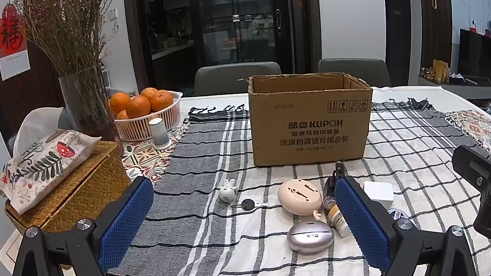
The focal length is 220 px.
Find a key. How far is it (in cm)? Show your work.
Location: (248, 205)
Opposite edges: (231, 204), (268, 204)
Span in pixels = 268 - 231 = 37 px
True span: about 6.0 cm
Distance = focal length * true span / span in pixels = 220 * 6.0 / 37 = 35.7 cm
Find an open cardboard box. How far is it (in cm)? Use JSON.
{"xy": [309, 119], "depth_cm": 37.7}
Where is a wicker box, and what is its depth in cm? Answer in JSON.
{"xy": [74, 194], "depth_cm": 25.0}
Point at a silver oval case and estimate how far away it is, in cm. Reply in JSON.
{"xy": [310, 235], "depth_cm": 24.1}
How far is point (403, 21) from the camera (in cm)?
239.3
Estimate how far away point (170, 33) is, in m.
3.487
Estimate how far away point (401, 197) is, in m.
0.290
